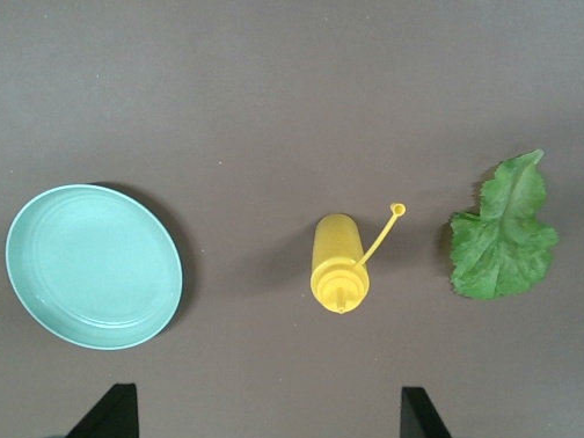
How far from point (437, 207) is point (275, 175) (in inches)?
7.02

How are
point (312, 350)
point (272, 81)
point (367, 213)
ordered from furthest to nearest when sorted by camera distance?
1. point (312, 350)
2. point (367, 213)
3. point (272, 81)

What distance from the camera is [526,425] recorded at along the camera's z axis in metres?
0.55

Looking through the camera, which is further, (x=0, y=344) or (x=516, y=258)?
(x=0, y=344)

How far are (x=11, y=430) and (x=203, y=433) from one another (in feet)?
0.87

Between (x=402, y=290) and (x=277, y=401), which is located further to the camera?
(x=277, y=401)

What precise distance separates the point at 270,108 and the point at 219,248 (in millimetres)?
165

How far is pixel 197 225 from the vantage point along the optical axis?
19.82 inches

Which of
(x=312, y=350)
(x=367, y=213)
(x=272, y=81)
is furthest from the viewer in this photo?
(x=312, y=350)

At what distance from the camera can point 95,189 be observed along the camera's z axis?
0.47m

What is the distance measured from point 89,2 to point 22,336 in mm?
402

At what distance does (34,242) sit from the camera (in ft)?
1.67

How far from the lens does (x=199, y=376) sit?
560 mm

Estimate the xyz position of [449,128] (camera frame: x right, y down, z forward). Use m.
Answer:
(0.161, -0.093, 0.457)

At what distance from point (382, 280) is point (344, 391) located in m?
0.16

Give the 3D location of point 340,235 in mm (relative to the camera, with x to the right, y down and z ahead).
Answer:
(45, 16, 417)

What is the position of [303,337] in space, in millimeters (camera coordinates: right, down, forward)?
(13, 143, 536)

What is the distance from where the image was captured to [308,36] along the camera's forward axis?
44.1 cm

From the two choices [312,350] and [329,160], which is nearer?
[329,160]

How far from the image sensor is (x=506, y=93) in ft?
1.46

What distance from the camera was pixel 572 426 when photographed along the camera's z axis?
0.55 meters

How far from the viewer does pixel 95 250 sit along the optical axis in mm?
515

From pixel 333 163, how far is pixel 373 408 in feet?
1.04
